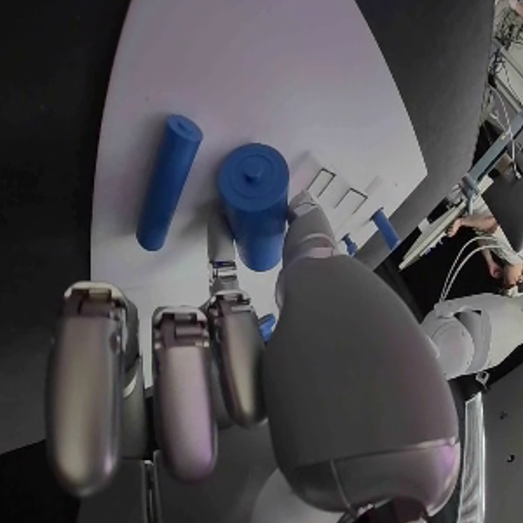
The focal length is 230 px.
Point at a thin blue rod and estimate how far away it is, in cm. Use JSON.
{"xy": [166, 178], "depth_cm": 7.8}
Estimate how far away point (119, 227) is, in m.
0.097
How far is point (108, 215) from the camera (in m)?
0.088
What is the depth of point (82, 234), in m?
0.090
